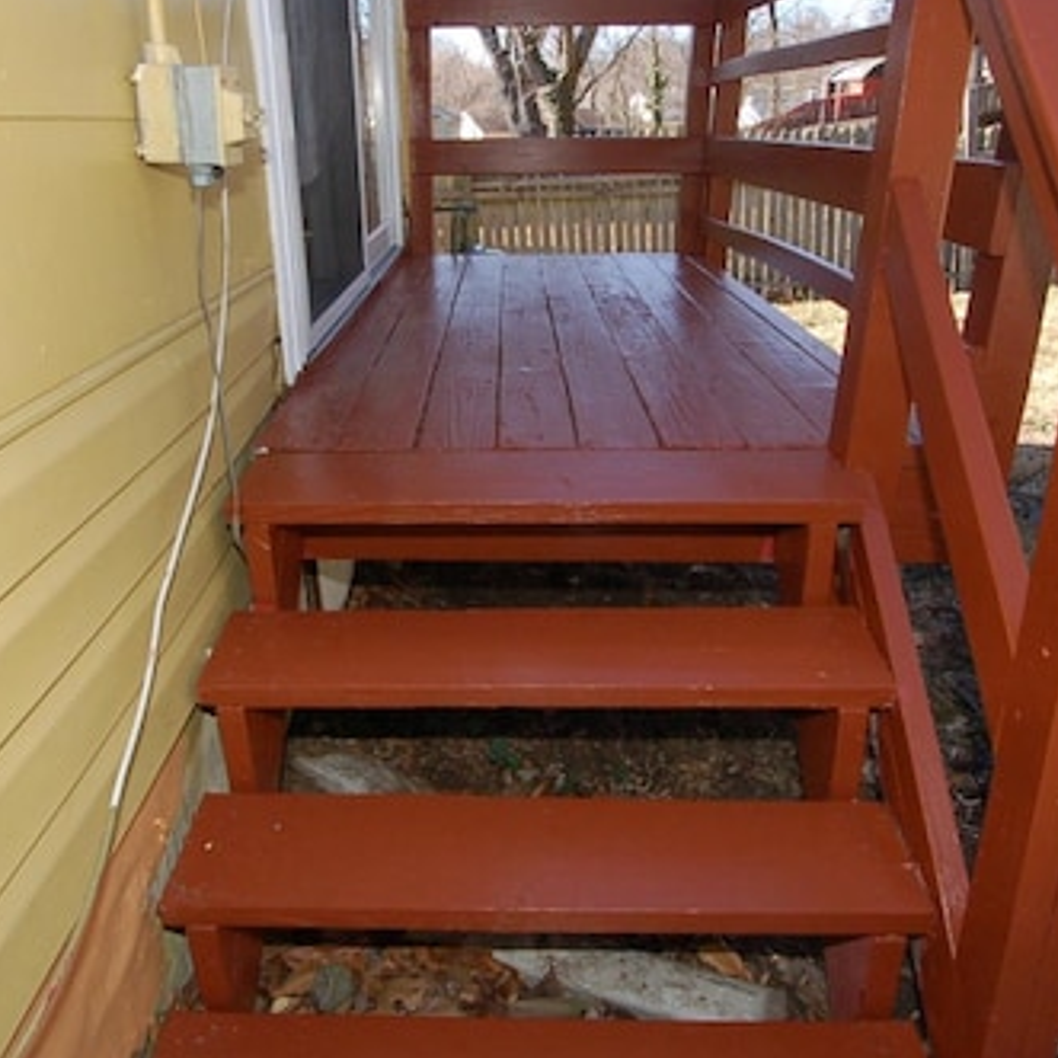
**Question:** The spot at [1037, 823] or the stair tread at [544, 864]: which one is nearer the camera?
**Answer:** spot at [1037, 823]

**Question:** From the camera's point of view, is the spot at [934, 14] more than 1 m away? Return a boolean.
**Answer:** true

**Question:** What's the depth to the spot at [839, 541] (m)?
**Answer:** 1.40

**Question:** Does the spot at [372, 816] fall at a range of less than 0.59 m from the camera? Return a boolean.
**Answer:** false

